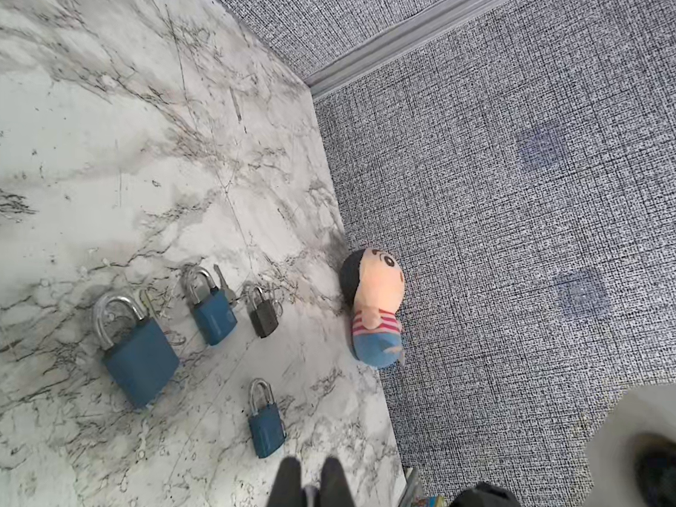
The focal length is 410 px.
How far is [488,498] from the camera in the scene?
0.154 metres

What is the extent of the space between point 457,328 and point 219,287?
0.495 m

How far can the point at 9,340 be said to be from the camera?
206 mm

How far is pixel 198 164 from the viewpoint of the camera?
402mm

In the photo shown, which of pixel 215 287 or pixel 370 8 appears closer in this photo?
pixel 215 287

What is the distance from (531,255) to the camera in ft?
2.316

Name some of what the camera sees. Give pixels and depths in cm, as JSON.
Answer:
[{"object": "small grey padlock", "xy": [264, 318], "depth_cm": 41.9}, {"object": "medium blue padlock", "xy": [212, 318], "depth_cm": 34.0}, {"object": "large blue padlock", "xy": [142, 357], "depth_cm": 26.2}, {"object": "small blue padlock", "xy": [266, 429], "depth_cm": 36.7}]

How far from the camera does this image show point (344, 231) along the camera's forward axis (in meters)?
0.751

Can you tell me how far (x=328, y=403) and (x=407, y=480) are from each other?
0.306m

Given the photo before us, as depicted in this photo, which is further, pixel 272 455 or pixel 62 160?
pixel 272 455

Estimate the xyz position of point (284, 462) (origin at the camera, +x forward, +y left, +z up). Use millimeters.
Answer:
(92, 13, -44)

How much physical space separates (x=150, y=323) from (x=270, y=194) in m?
0.282

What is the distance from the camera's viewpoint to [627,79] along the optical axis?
0.668 meters

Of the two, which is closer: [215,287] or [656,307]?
[215,287]

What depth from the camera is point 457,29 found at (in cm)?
76.4

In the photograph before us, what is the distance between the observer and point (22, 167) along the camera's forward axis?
0.235 m

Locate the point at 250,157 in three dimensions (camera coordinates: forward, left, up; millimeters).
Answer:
(504, 112, 113)

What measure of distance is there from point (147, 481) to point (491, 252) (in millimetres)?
625
